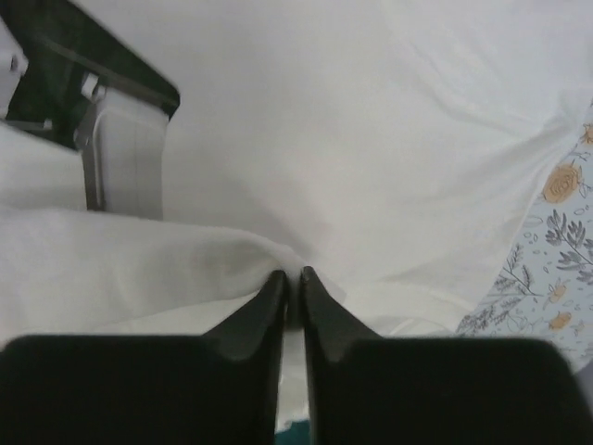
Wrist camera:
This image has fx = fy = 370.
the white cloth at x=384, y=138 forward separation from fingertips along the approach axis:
9.0 cm
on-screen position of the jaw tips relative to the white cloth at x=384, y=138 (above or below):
below
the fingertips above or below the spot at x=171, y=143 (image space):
below
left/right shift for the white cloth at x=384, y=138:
5.1 cm right
